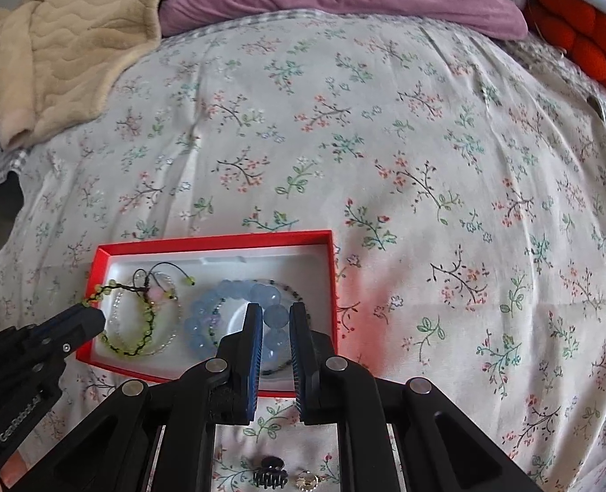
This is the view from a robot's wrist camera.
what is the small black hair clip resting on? it's resting on the floral sheet.
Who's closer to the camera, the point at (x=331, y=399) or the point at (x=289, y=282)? the point at (x=331, y=399)
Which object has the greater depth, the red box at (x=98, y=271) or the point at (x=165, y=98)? the point at (x=165, y=98)
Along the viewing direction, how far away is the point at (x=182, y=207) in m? approx. 0.24 m
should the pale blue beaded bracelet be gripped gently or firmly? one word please gently
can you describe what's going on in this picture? a black robotic gripper is reaching over a bed or similar soft surface covered with a floral sheet. several beaded bracelets are gathered in an open container, and a couple of small accessories lie nearby. there's some folded beige and purple fabric along the far edge.
